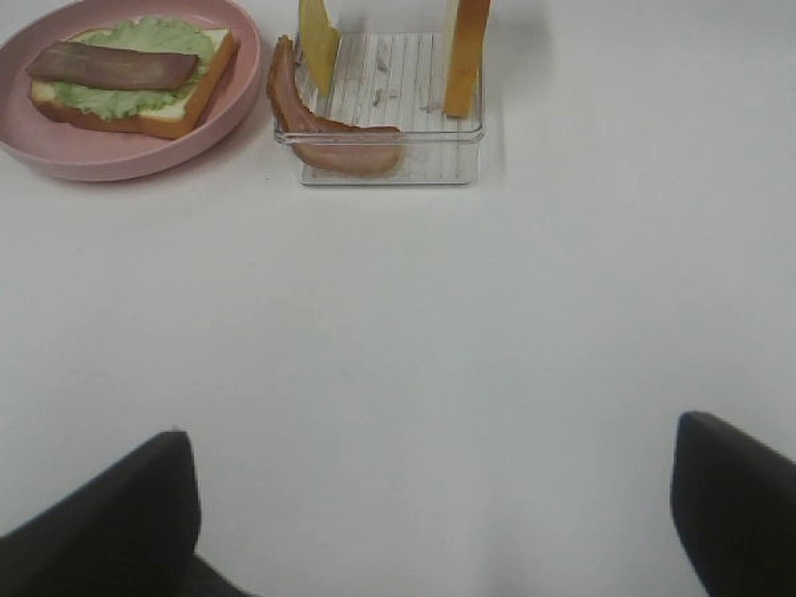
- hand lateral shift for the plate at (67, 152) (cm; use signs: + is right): -23.9
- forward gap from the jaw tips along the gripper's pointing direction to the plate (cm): 37.1
